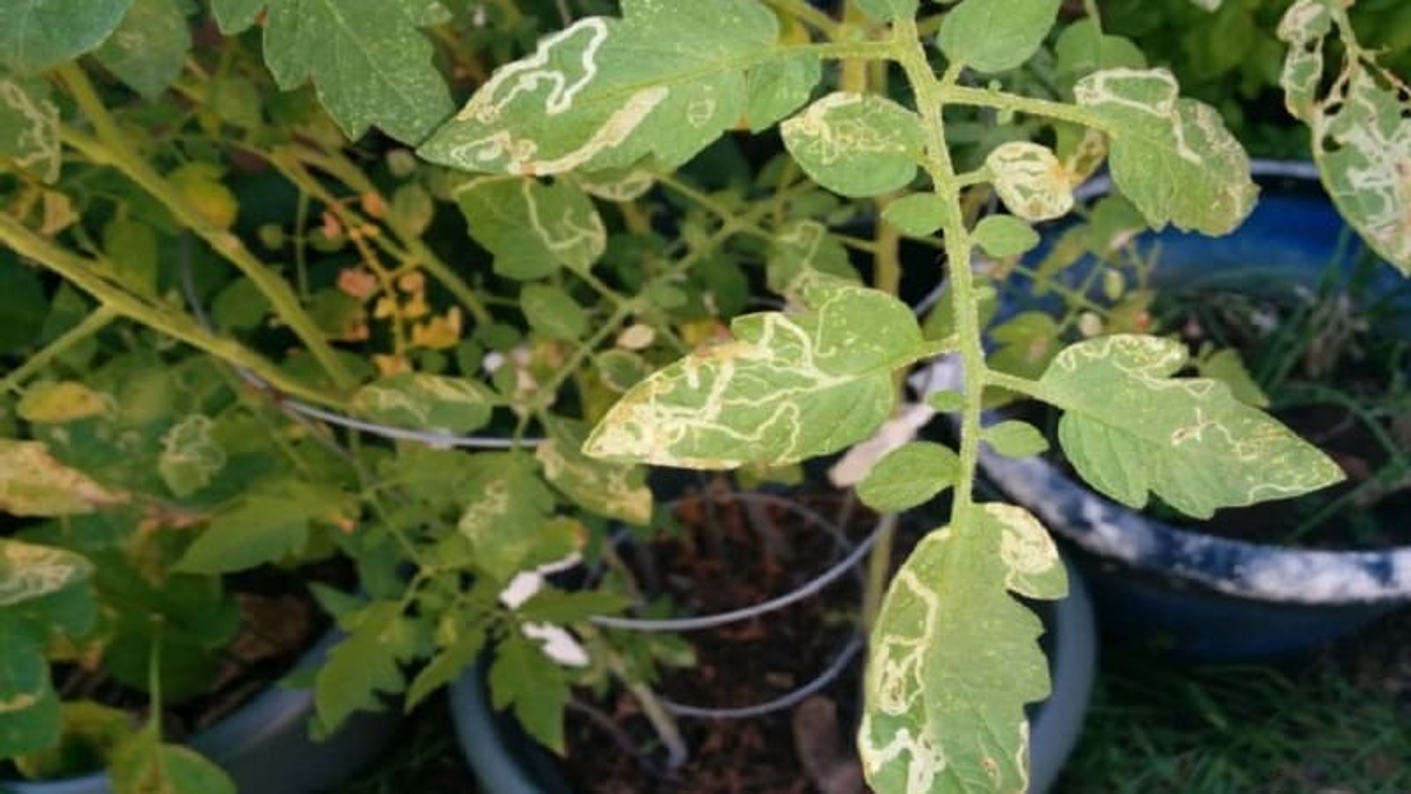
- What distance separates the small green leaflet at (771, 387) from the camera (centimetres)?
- 42.1 cm
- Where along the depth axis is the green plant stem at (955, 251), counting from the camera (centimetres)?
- 43.2 cm
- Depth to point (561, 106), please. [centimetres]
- 43.1 cm
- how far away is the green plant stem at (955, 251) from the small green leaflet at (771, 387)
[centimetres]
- 4.3 cm
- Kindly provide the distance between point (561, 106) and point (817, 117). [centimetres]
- 4.9 cm
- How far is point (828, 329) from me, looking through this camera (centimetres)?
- 42.6 cm
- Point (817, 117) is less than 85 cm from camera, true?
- Yep
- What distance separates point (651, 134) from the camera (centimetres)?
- 43.4 cm
